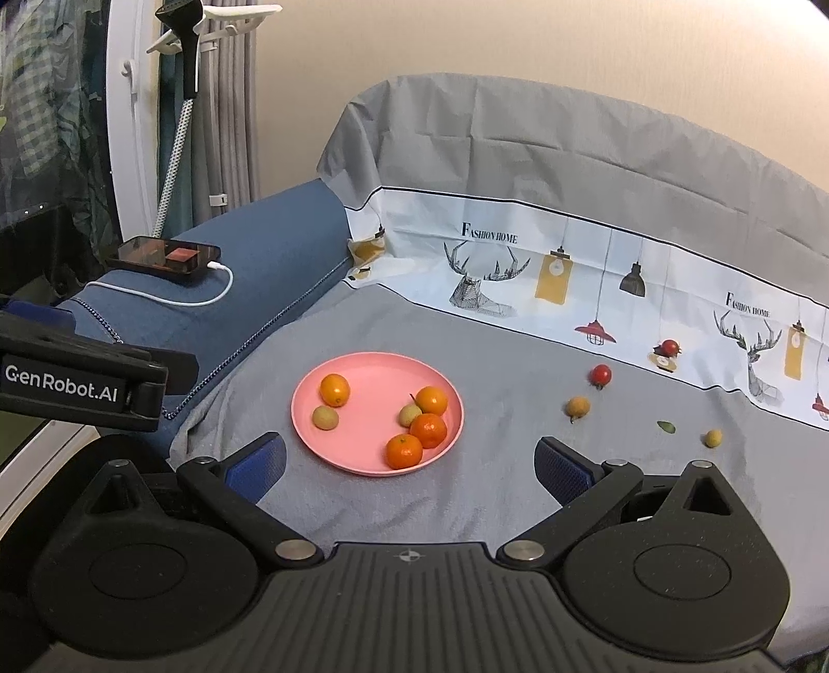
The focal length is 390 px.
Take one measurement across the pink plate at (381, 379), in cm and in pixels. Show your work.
Physical size ≈ 19.8 cm
Opposite edges: (291, 414), (463, 414)
Size in the image = 463 − 291 = 172 px
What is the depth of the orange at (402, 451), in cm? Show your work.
Physical size ≈ 3.7 cm
Opposite edges: (386, 452), (422, 450)
Size in the image = √((422 − 386)² + (452 − 450)²) = 36 px
Depth = focal length × physical size / size in the image = 390 × 3.7 / 36 = 40.1 cm
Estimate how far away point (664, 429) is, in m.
0.459
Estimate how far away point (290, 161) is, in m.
1.034
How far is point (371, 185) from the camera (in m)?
0.731
